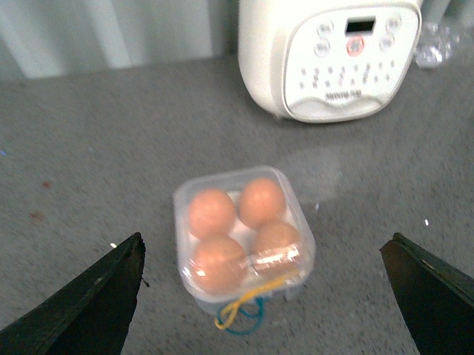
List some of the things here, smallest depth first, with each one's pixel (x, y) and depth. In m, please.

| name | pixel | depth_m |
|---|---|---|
| clear plastic container | [216, 271] | 0.200 |
| brown egg | [218, 265] | 0.200 |
| brown egg | [275, 246] | 0.207 |
| brown egg | [212, 211] | 0.225 |
| yellow rubber band | [230, 311] | 0.229 |
| brown egg | [262, 200] | 0.235 |
| white rice cooker | [307, 61] | 0.317 |

